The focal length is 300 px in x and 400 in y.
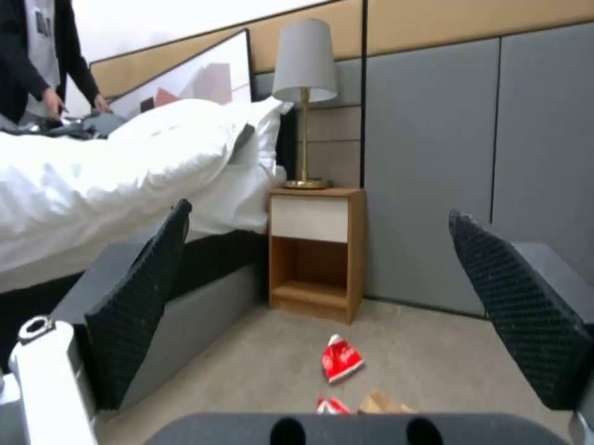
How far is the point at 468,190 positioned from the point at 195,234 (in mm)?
1147

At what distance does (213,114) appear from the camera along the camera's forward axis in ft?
4.035

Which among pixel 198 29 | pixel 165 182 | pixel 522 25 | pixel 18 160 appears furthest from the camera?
pixel 198 29

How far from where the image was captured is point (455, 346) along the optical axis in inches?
44.37

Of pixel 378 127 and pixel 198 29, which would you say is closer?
pixel 378 127

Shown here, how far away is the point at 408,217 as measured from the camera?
4.727ft

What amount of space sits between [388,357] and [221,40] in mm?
1559

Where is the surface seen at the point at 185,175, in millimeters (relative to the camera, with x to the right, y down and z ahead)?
(-346, -108, 930)

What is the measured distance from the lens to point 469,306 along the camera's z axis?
1358mm

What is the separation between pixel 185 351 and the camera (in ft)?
3.337

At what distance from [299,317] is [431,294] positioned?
0.635 metres

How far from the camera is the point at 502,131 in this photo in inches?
49.25

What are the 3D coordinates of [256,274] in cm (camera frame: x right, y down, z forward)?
(-19.9, 19.0, 146.3)

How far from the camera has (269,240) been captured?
1.551m

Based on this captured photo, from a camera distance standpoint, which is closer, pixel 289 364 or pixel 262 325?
pixel 289 364

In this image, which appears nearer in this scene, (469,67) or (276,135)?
(469,67)

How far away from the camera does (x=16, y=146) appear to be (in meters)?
0.587

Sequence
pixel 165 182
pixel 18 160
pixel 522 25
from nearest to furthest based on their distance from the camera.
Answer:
pixel 18 160
pixel 165 182
pixel 522 25

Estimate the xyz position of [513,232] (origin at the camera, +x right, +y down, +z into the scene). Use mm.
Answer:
(907, 30, 1254)

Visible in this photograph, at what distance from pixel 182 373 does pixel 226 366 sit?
134 millimetres

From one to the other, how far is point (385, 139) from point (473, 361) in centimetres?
80.4

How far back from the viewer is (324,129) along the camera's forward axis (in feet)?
5.147

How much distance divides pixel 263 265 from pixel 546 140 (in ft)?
4.206
